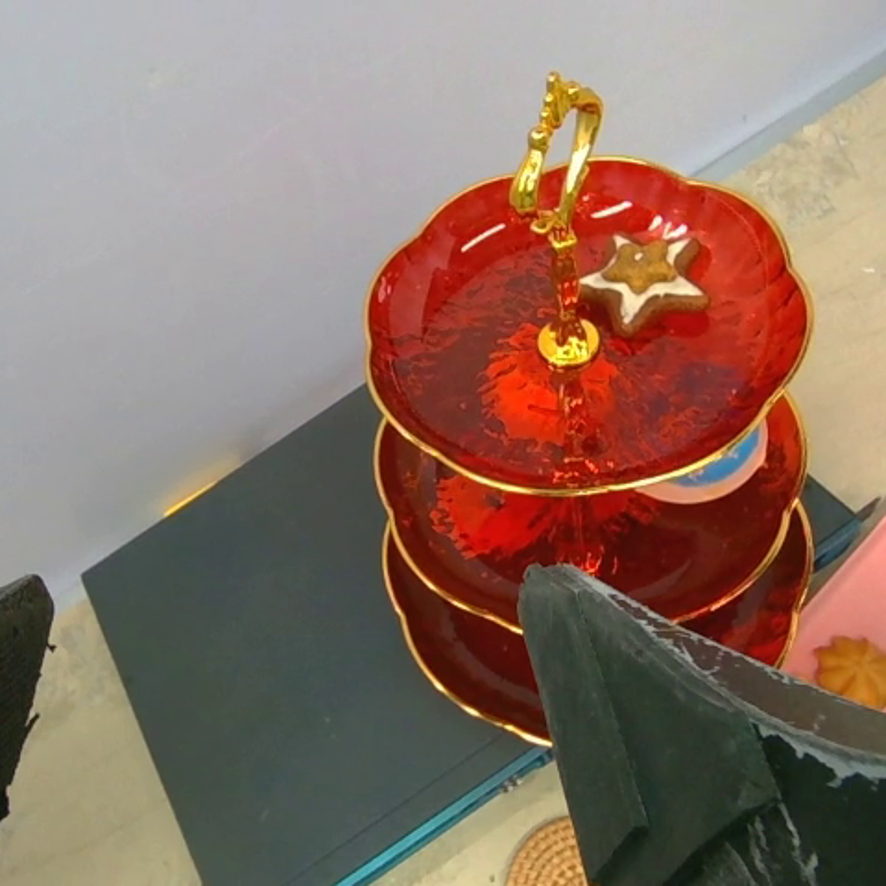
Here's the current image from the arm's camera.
**Question:** State whether the star-shaped pastry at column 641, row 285 appears to the right or left of the fingertips in the image.
**Answer:** right

**Question:** To come in line with the gripper, should the gold handle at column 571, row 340 be moved right or left in this photo?
**Answer:** left

